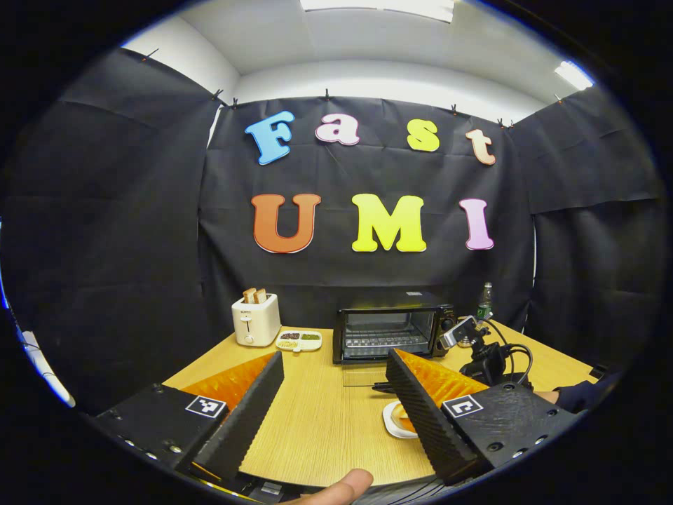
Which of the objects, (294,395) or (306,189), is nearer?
(294,395)

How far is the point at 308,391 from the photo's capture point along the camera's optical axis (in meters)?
0.41

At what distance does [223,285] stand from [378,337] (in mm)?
717

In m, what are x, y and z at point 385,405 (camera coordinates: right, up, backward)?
(0.100, -0.356, -0.353)

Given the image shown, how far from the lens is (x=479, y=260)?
3.010 ft

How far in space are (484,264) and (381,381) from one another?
0.82 m

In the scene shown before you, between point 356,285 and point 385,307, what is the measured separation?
0.40 meters

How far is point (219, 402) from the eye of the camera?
64 millimetres

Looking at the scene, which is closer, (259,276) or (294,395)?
(294,395)

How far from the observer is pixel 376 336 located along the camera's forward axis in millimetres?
626

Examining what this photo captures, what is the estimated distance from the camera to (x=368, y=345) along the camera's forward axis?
56.2cm

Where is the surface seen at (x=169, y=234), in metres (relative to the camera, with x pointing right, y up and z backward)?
(-0.654, 0.084, -0.696)

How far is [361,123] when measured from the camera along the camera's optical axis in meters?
0.97

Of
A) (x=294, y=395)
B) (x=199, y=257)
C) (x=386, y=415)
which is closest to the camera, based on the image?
(x=386, y=415)

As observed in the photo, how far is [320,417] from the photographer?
1.030 ft

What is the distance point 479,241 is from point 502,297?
354 mm

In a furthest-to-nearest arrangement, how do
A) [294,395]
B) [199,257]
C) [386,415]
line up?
[199,257]
[294,395]
[386,415]

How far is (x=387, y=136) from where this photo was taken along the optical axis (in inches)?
38.31

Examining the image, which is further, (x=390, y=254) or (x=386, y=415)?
(x=390, y=254)

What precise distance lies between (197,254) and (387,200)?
2.917ft

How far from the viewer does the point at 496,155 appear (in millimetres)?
928

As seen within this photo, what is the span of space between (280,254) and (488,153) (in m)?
1.28

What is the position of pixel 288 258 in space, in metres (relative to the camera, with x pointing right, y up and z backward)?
(-0.205, -0.028, -0.939)
